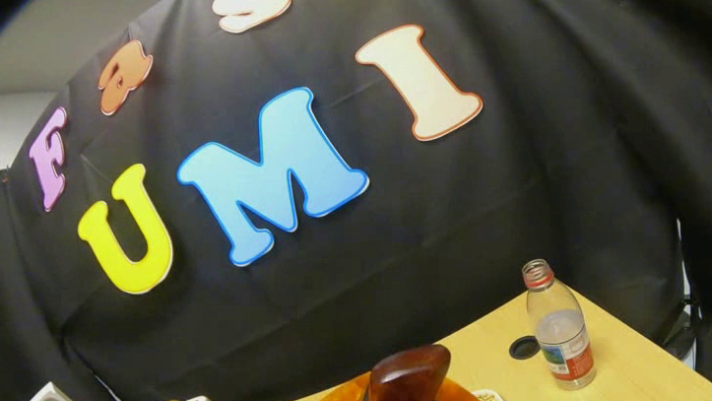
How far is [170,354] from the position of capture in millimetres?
675

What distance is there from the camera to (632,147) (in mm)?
458

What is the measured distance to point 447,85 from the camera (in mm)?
628

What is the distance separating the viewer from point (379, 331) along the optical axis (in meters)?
0.665

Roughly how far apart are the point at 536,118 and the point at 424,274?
1.509 ft

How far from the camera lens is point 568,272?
0.606m

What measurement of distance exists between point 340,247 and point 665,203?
729mm

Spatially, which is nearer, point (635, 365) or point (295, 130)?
point (635, 365)

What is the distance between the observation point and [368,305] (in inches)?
26.05

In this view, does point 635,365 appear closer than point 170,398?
Yes

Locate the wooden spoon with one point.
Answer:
(406, 377)

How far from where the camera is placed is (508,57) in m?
0.580

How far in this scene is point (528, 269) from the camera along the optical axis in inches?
10.82

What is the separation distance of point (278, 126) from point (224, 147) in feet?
0.439

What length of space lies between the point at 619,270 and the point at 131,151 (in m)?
1.226

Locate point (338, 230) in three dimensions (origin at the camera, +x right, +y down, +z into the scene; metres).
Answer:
(-0.037, 0.069, 0.657)

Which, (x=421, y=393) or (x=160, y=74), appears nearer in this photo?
(x=421, y=393)

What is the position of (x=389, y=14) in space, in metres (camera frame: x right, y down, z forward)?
(0.062, -0.515, 0.640)
